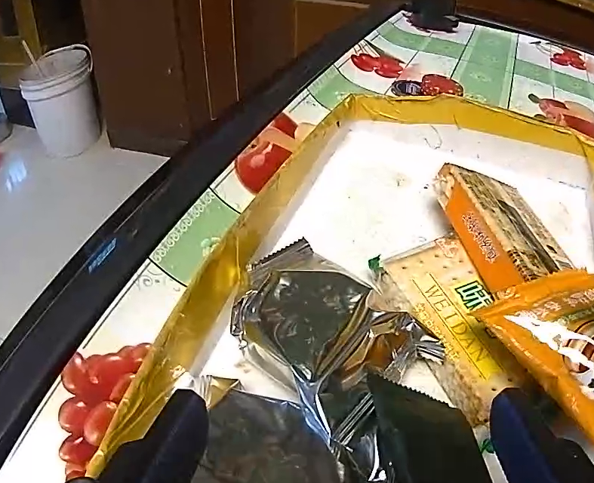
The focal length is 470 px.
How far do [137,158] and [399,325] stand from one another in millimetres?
1689

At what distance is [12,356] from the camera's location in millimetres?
192

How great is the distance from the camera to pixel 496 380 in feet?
0.54

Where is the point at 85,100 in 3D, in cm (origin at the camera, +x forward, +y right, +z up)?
(163.2, -83.2, 55.3)

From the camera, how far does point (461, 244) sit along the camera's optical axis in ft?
0.72

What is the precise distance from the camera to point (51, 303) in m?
0.22

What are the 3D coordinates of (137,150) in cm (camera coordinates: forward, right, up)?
(170.8, -61.9, 35.4)

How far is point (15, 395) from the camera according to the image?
0.571 ft

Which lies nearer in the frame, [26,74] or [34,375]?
[34,375]

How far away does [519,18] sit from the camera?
3.403 feet

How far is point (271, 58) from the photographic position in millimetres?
1422

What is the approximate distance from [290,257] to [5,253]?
149.0 centimetres

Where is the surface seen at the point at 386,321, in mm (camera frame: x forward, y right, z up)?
(175, 34, -31)

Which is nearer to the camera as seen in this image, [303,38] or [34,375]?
[34,375]

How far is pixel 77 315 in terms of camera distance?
0.20 meters

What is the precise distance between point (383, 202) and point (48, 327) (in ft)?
0.65

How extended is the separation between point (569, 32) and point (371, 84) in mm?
980

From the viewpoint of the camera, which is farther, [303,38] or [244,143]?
[303,38]

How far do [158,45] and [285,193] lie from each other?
1.34 meters

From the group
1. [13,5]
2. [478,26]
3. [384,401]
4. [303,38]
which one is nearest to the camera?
[384,401]

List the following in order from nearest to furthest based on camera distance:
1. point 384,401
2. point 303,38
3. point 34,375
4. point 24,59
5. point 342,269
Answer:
1. point 384,401
2. point 34,375
3. point 342,269
4. point 303,38
5. point 24,59

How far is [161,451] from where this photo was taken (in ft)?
0.28

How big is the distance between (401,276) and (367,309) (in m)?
0.03
